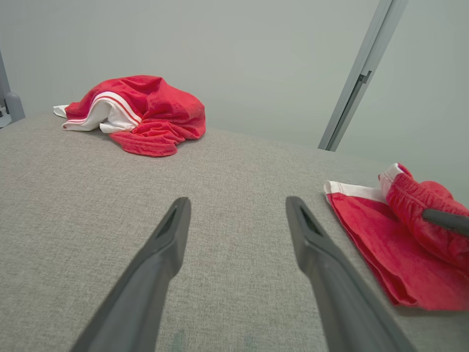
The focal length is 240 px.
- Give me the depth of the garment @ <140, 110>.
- About 33.8cm from the camera.
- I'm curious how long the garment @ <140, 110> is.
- It's about 20.2cm long.
